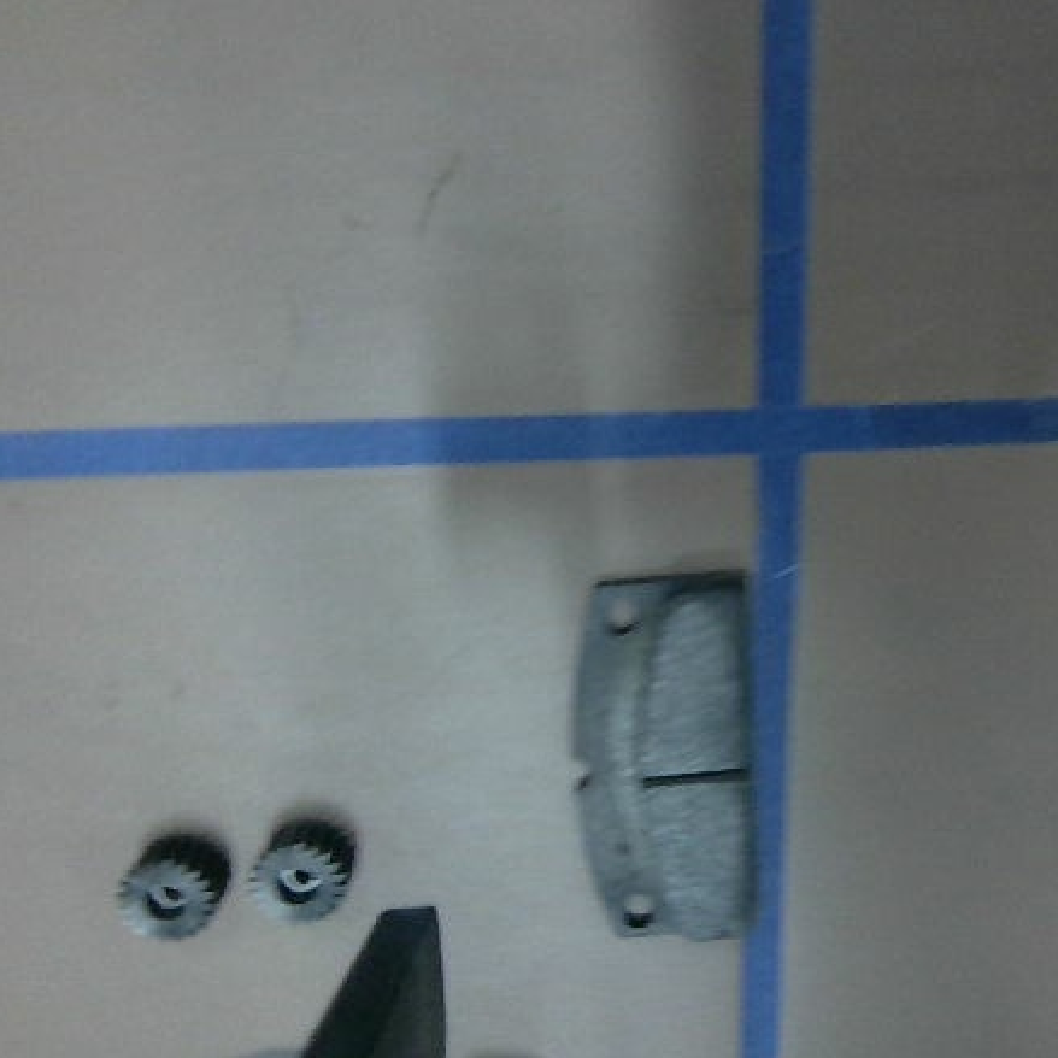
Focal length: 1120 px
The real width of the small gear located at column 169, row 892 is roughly 2.1cm.
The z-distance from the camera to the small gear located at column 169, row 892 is 25.9cm.
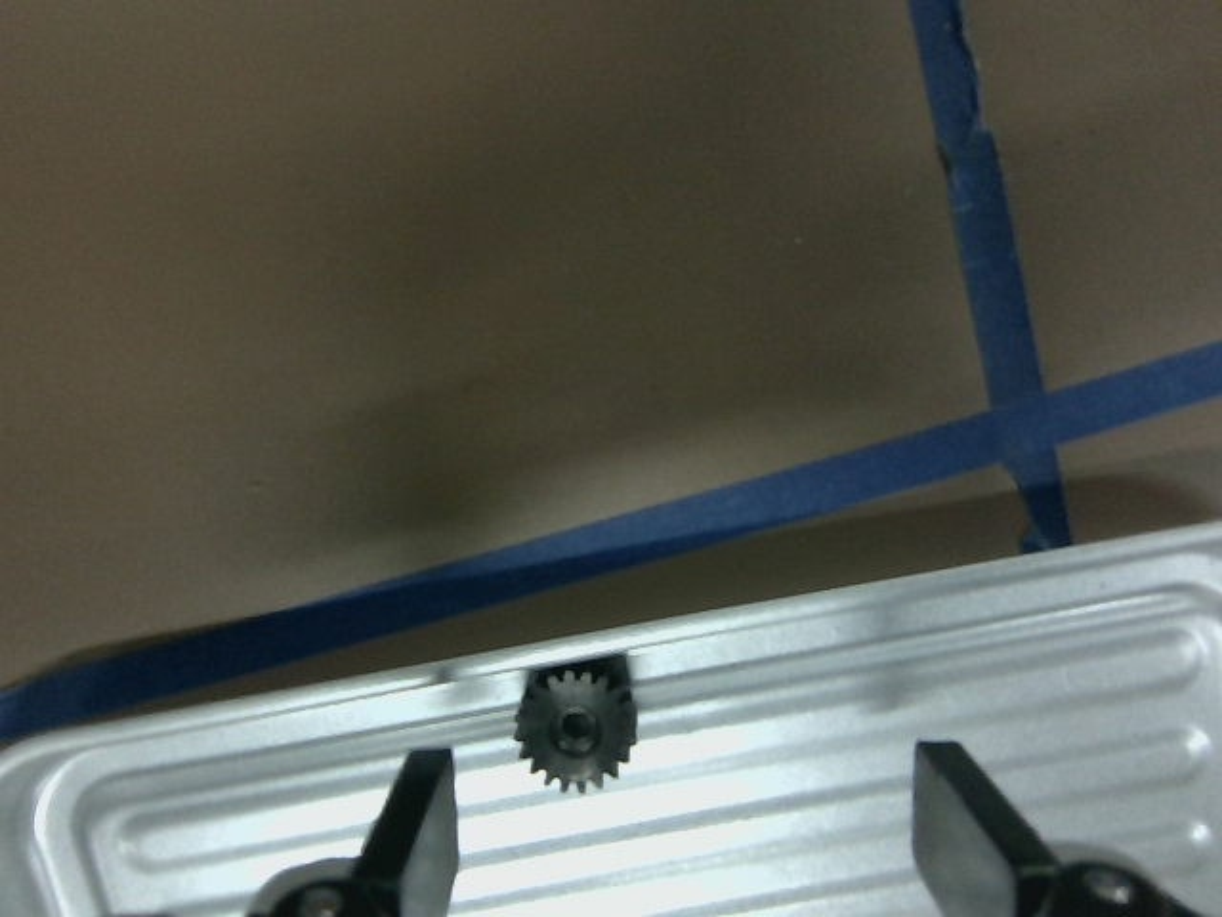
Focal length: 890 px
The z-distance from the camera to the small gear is 15.5cm.
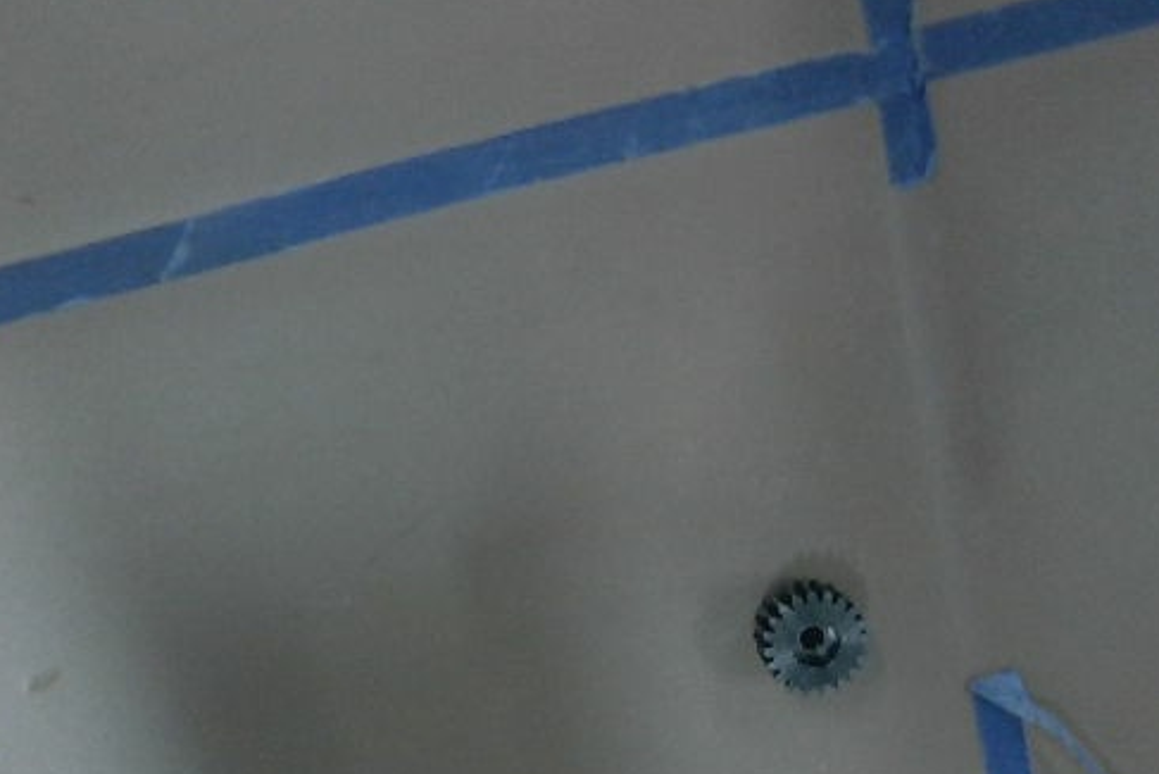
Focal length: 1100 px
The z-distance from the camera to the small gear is 22.9cm.
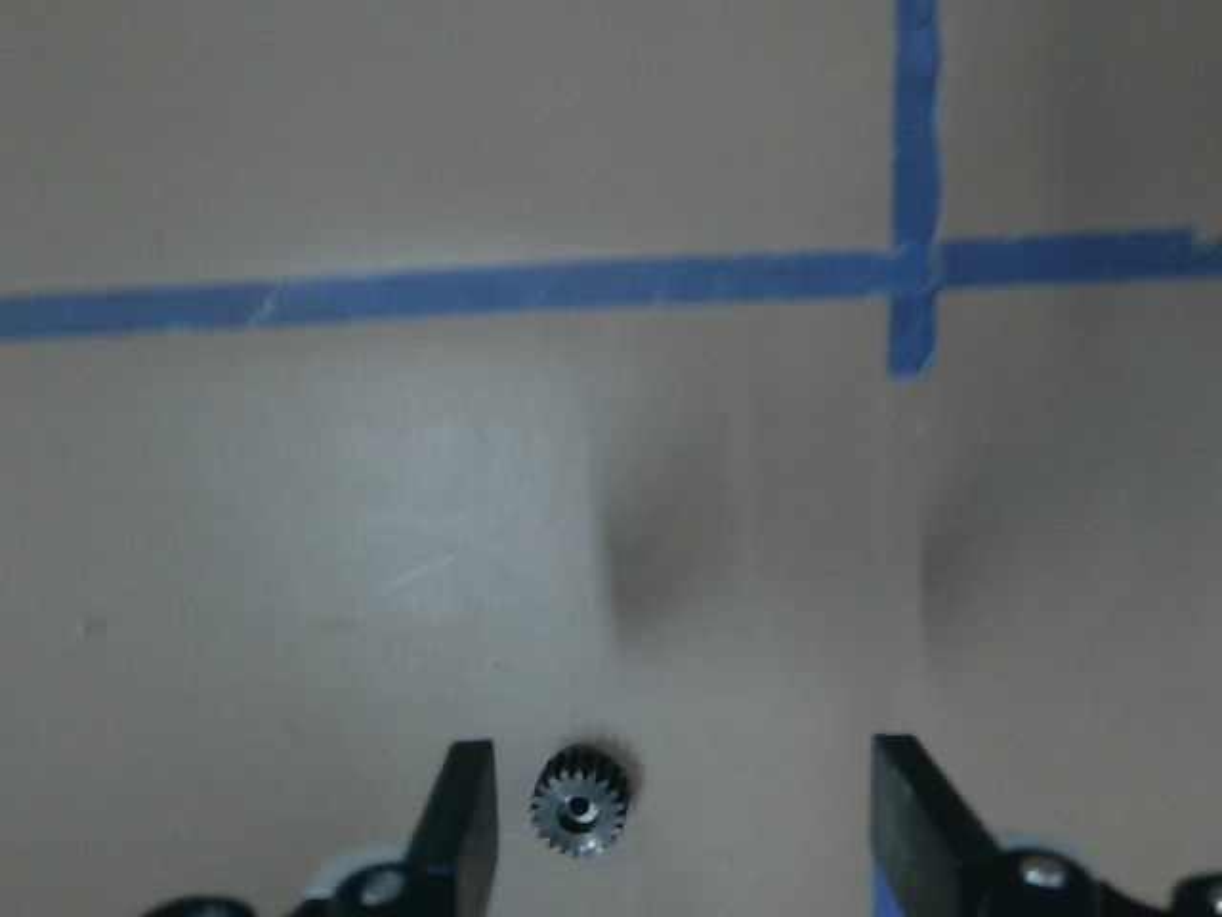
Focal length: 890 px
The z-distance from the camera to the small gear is 20.5cm.
